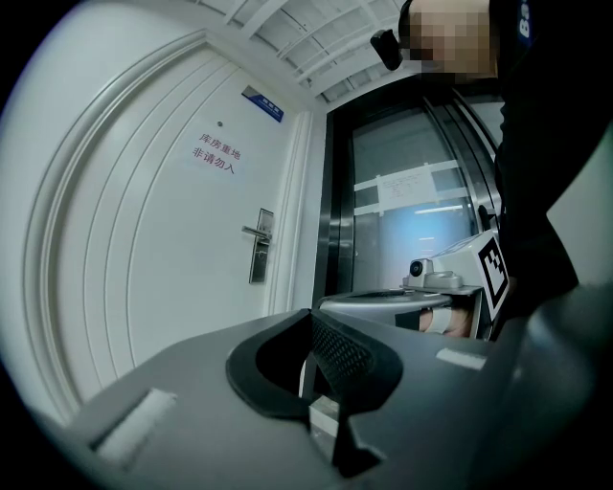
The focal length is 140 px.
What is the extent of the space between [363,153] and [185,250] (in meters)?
1.248

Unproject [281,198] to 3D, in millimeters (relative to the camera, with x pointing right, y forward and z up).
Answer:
(-141, 709, 220)

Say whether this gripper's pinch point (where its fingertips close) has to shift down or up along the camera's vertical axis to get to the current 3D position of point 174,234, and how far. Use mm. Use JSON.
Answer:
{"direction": "up", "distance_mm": 76}

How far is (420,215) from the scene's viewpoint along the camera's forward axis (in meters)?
0.658

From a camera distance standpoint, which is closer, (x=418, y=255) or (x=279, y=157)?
(x=418, y=255)

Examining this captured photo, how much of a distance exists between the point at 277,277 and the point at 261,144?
26.64 inches

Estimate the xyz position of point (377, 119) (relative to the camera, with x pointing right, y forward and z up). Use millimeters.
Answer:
(605, 971, 1082)

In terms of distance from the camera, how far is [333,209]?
0.930 meters

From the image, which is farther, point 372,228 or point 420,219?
point 372,228

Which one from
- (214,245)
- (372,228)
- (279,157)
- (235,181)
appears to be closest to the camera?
(214,245)

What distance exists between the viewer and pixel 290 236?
69.8cm

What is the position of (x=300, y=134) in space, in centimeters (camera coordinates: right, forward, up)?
(-5.9, 84.1, 72.4)

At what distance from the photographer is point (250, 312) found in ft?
1.788

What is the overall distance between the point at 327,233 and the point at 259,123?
74.5cm

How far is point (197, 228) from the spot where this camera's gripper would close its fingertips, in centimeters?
52.0

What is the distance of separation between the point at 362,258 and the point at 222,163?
853 mm

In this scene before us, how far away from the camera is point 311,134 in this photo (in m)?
0.964

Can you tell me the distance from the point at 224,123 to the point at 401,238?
1051 mm

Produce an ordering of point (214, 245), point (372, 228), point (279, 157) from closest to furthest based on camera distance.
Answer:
point (214, 245), point (279, 157), point (372, 228)

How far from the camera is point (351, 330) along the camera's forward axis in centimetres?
7.4

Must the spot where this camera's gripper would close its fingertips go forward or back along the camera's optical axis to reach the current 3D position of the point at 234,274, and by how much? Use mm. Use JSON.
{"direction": "forward", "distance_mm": 409}

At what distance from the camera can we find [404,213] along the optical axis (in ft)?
2.353

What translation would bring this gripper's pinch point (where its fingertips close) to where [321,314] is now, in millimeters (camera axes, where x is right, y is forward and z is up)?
(1, -13, 1)

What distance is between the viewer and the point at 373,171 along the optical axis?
0.899 m

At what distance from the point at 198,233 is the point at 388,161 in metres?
1.139

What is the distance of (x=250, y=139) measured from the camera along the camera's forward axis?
0.601 m

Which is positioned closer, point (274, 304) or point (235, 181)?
point (235, 181)
